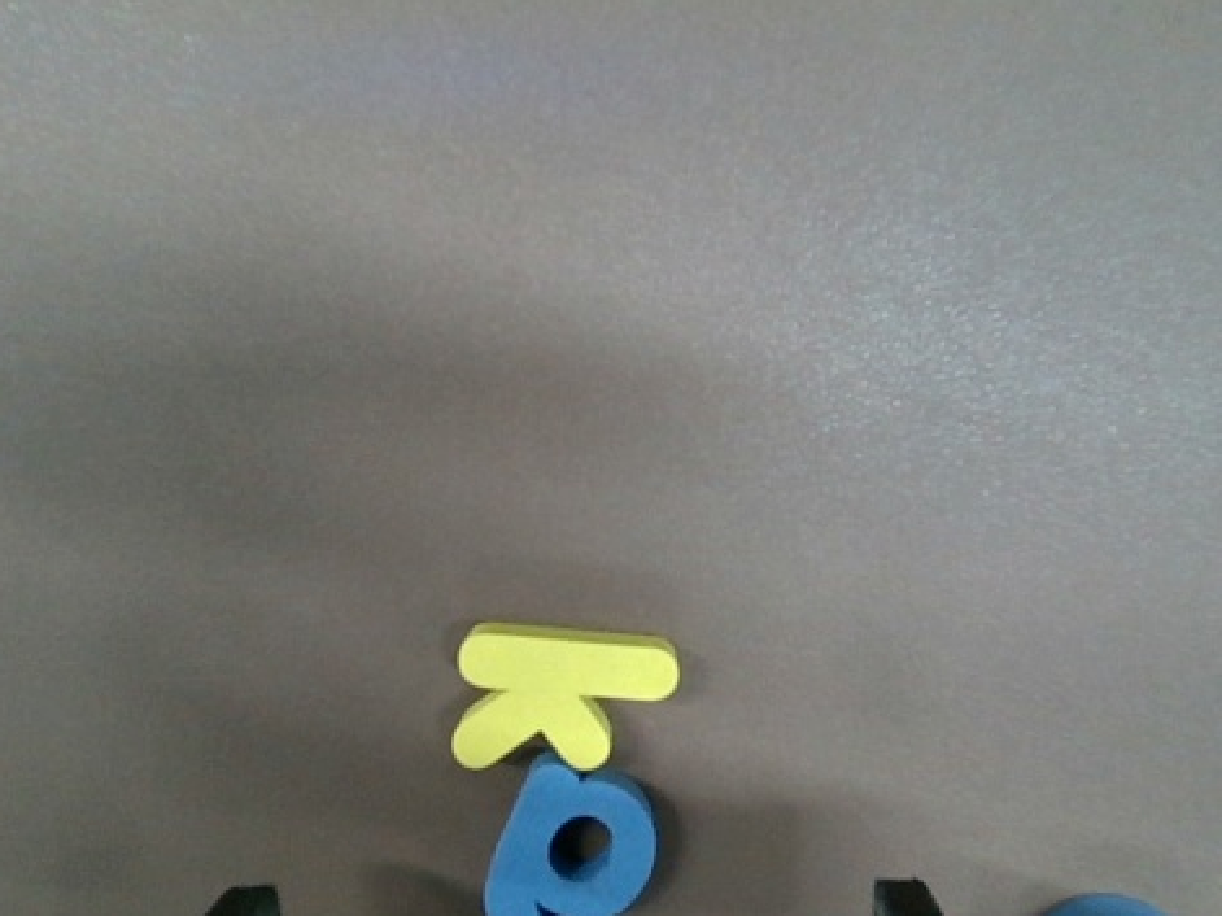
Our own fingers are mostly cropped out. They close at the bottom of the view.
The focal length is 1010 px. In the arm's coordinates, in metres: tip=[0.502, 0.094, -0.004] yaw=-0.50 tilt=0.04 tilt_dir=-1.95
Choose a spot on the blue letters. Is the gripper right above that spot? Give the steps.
Blue letters: at (569, 862)
Going straight down, the gripper lands at: (580, 899)
Gap right in the picture ≈ -0.002 m
Gap up in the picture ≈ 0.006 m
Picture right, in the arm's axes = (cos(yaw), sin(yaw)) = (cos(-0.50), sin(-0.50)) = (0.878, -0.479)
Picture up, in the arm's axes = (-sin(yaw), cos(yaw)) = (0.479, 0.878)
Move = gap right × picture right + gap up × picture up = -0.002 × (0.878, -0.479) + 0.006 × (0.479, 0.878) = (0.001, 0.006) m
New position = tip + move = (0.502, 0.094) + (0.001, 0.006) = (0.503, 0.100) m
Distance to move = √(0.001² + 0.006²) = 0.006 m
Lined up (within 0.02 m)? 0.006 < 0.02, so yes
